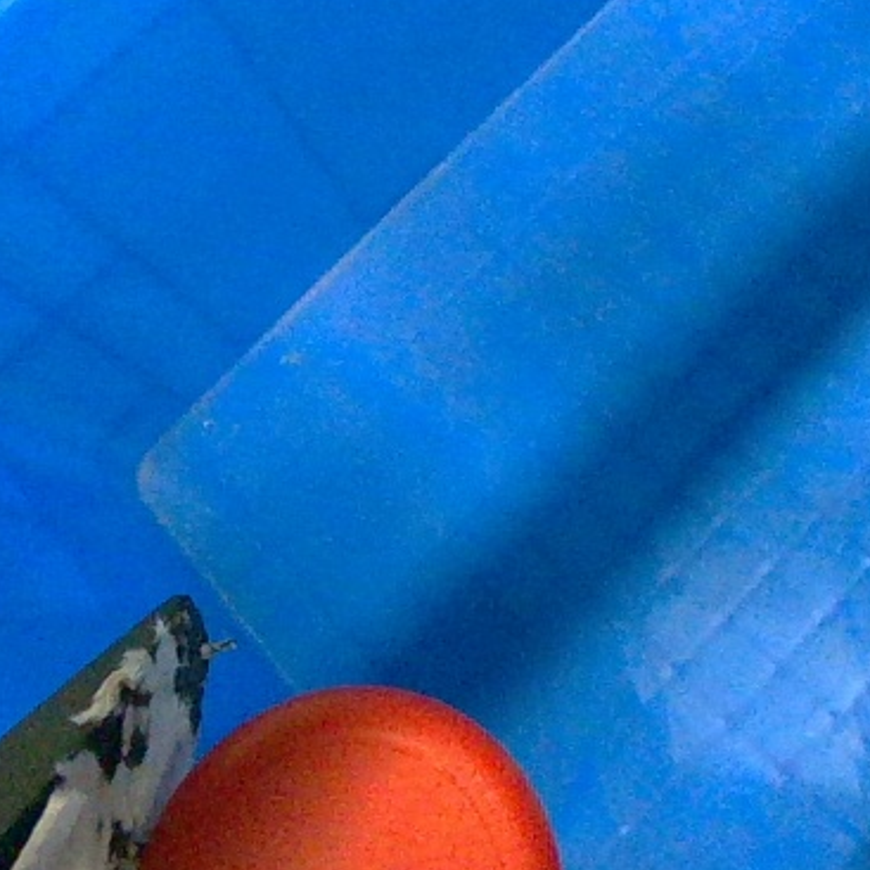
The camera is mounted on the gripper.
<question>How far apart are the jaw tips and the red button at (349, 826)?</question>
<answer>1.3 in</answer>
